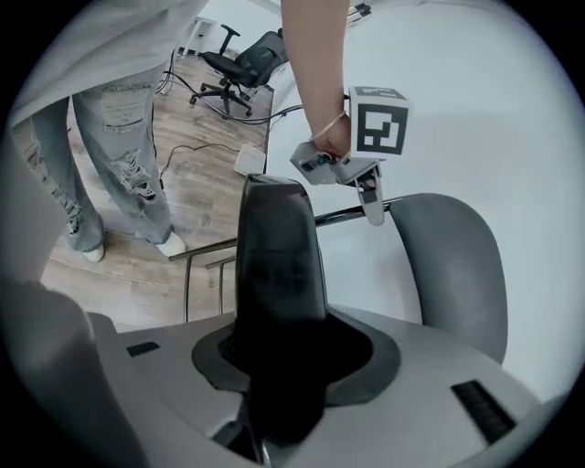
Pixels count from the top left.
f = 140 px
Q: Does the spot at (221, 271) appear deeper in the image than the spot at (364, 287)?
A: Yes
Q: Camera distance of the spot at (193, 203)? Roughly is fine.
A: About 66 centimeters
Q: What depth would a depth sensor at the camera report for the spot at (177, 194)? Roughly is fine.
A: About 61 centimeters
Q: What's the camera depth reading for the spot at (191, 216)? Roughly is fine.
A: About 63 centimeters
